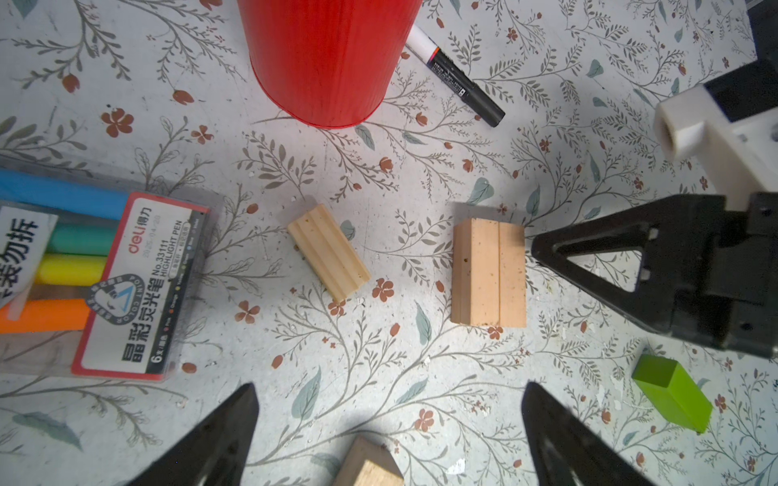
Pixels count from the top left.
Depth estimate for the black marker, please. Answer in a sentence.
Answer:
The z-distance from the camera to the black marker is 23.2 cm.
Before the grasp: does the grooved block seen at (x=320, y=238) fit within a 1 cm grip aperture?
Answer:
No.
Distance, the grooved block seen at (x=320, y=238) to the black marker seen at (x=419, y=43)? Answer in a sentence.
Answer:
The distance from the grooved block seen at (x=320, y=238) to the black marker seen at (x=419, y=43) is 17.8 cm.
Roughly how long would you say the grooved block seen at (x=320, y=238) is? Answer in a sentence.
Answer:
Judging from the image, the grooved block seen at (x=320, y=238) is about 5.9 cm long.
